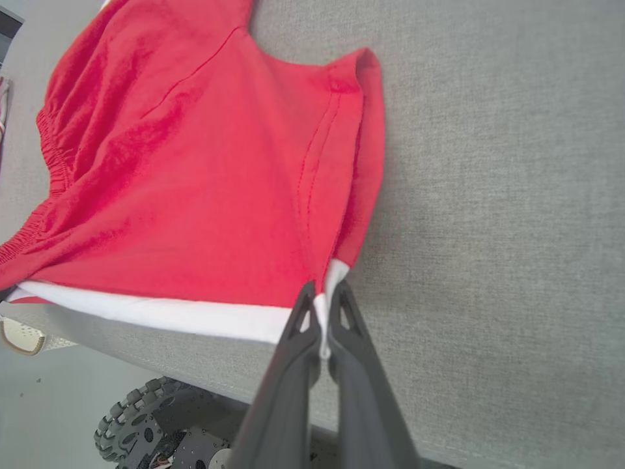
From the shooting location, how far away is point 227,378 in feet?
0.61

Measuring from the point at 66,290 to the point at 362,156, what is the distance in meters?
0.21

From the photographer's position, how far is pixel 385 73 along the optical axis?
6.76 inches

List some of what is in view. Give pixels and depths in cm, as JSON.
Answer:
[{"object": "garment", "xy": [198, 182], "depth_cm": 20.7}]

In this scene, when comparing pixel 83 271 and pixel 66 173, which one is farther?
pixel 66 173

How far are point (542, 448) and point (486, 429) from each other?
21mm

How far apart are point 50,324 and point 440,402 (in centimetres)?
34.8

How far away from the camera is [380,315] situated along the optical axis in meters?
0.16

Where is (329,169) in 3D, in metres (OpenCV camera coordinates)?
(0.008, -0.030, 0.152)

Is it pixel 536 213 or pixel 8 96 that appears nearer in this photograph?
pixel 536 213

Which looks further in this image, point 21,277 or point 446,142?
point 21,277

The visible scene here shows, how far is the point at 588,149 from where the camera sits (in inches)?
4.90

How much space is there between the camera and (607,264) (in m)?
0.12

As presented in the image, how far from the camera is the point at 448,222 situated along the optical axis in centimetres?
14.5

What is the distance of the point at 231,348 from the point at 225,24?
215mm

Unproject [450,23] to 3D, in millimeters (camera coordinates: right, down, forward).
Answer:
(67, -103, 161)

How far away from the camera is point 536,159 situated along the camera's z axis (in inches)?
5.21

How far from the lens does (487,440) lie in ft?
0.41
